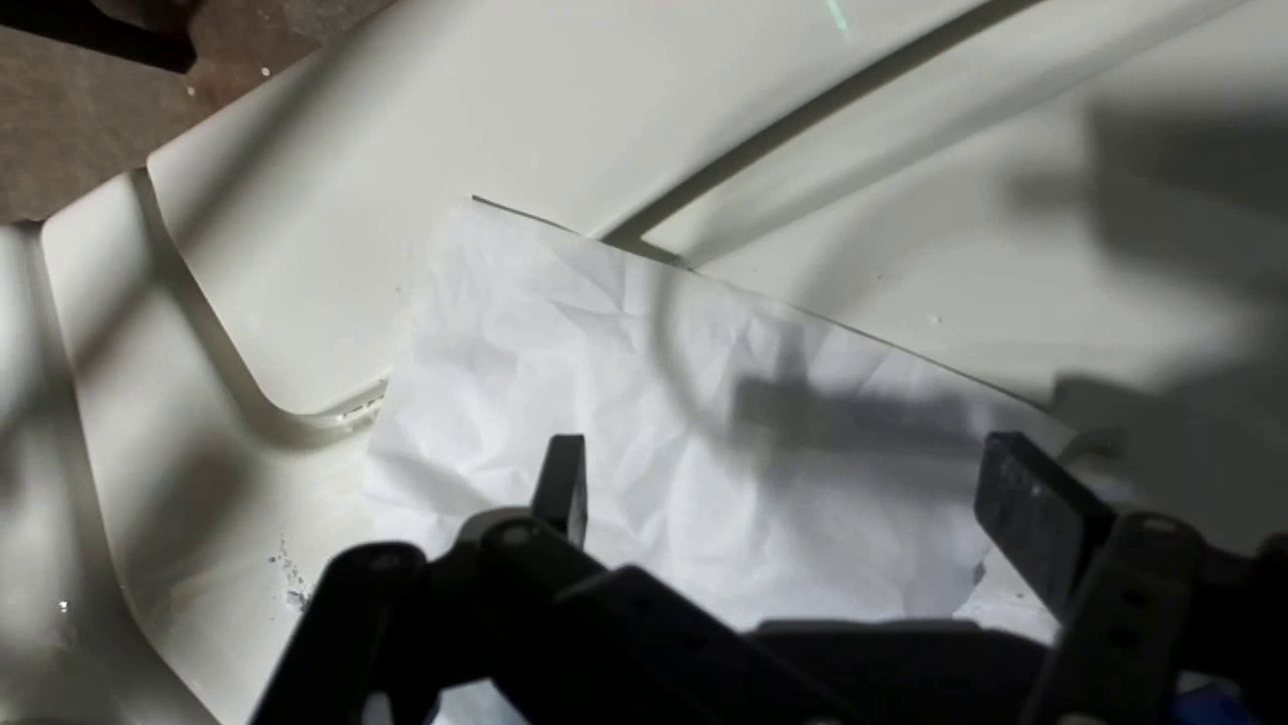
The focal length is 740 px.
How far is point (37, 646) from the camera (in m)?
0.28
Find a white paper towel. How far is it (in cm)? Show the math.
Pixel: (785, 439)
Endpoints: (400, 360), (982, 556)
Apparent size = √((982 − 400)² + (556 − 360)²) = 614 px
True size ≈ 20.5 cm
Depth = focal length × true size ÷ apparent size = 740 × 20.5 ÷ 614 = 24.7 cm
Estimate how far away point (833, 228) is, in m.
0.21
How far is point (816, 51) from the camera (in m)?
0.22
